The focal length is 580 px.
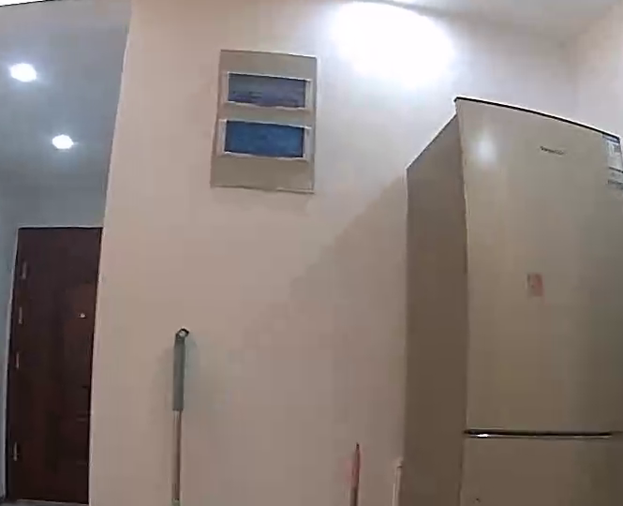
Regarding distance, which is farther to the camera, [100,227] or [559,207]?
[100,227]

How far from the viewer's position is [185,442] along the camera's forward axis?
5.143ft

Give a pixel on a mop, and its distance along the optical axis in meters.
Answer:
(179, 496), 1.512 meters

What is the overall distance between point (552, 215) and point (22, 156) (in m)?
3.312

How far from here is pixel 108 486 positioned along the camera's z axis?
149.4 centimetres

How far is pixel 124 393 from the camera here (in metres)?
1.574

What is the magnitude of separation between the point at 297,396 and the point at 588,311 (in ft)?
2.840

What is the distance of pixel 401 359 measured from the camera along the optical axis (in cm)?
173.7

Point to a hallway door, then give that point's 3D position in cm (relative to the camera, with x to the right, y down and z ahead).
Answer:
(52,364), at (-195.2, 78.9, 398.6)

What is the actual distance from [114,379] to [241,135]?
0.854m

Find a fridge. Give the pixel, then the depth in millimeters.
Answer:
(535,374), 1280 millimeters

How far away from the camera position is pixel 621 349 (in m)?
1.333

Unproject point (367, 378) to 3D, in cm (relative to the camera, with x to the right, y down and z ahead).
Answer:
(17.2, 37.2, 170.6)

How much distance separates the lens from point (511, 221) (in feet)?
4.447

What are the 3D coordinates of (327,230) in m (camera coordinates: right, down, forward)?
(0.050, -0.069, 1.794)

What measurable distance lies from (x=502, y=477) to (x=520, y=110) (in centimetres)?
92.6

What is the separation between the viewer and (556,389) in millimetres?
1280

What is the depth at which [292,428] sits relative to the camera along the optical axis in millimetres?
1631

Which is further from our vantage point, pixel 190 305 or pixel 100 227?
pixel 100 227

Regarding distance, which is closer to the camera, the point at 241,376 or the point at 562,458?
the point at 562,458
